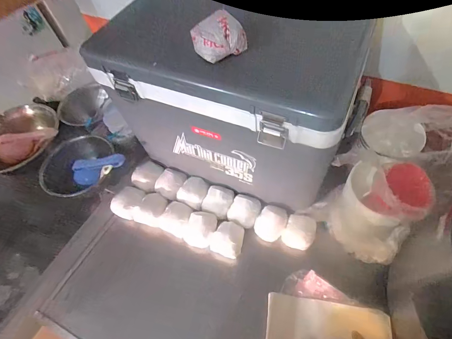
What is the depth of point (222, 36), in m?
0.43
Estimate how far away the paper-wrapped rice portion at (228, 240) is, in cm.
66.7
